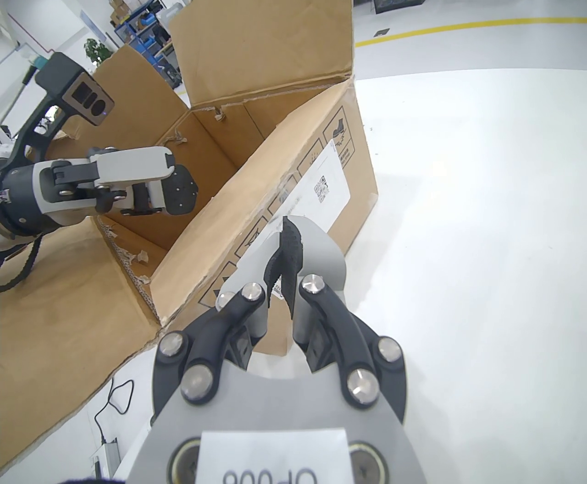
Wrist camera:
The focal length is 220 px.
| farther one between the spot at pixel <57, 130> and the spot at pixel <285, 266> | The spot at pixel <57, 130>. |
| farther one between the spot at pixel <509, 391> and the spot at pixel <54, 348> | The spot at pixel <509, 391>. |
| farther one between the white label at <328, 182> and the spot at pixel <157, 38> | The spot at pixel <157, 38>. |
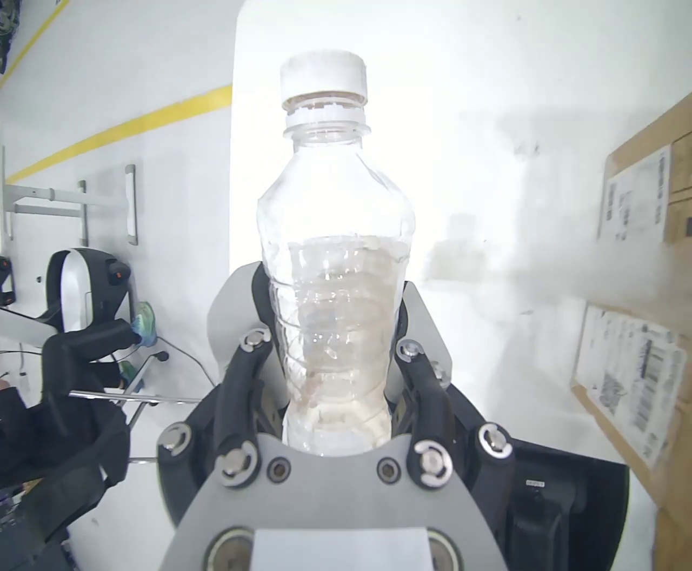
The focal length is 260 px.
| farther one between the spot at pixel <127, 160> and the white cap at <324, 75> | The spot at pixel <127, 160>. |
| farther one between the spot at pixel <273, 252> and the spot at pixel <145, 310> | The spot at pixel <145, 310>. |
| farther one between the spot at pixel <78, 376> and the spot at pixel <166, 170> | The spot at pixel <166, 170>. |
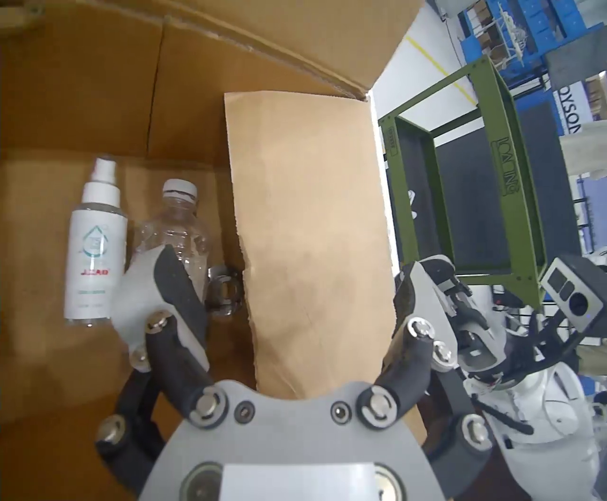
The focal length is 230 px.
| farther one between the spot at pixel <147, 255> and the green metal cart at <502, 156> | The green metal cart at <502, 156>. |
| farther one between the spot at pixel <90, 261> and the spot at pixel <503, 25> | The spot at pixel <503, 25>. |
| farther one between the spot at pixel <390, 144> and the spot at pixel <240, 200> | The spot at pixel <390, 144>. |
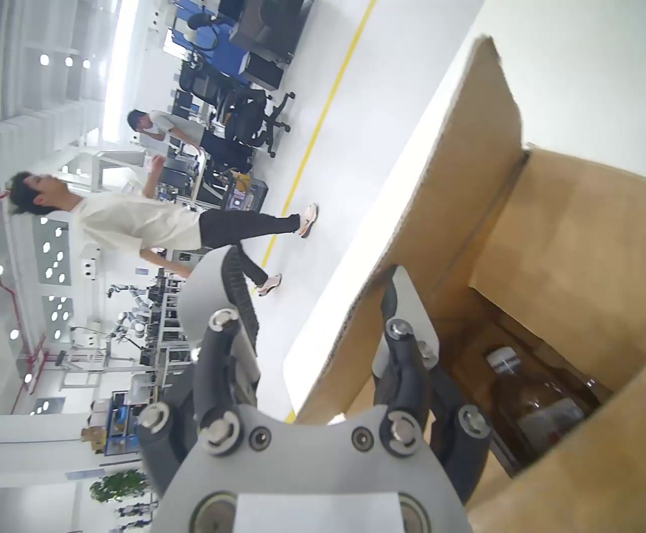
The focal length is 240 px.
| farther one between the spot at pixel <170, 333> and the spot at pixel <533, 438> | The spot at pixel <170, 333>. |
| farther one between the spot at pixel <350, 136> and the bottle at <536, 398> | The spot at pixel <350, 136>. |
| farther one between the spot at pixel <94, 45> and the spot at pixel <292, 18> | The spot at pixel <94, 45>. |
